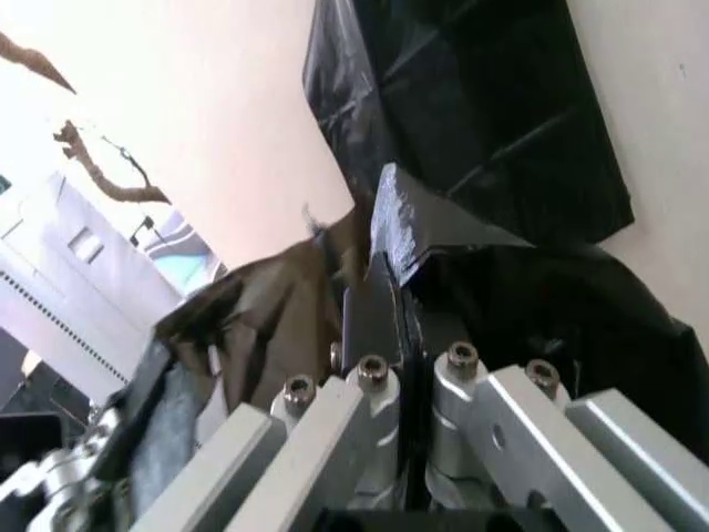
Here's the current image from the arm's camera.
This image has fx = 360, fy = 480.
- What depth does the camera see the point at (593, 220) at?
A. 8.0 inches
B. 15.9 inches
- B
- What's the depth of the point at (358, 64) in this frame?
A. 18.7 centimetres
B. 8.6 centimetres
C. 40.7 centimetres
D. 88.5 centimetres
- C
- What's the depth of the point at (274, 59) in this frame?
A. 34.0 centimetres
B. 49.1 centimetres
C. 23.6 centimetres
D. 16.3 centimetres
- B
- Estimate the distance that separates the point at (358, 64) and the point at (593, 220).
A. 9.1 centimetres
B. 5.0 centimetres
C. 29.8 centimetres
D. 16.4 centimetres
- C
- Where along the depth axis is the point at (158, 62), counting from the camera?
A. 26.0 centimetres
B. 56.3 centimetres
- B
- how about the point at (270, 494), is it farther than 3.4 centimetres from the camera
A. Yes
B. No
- A
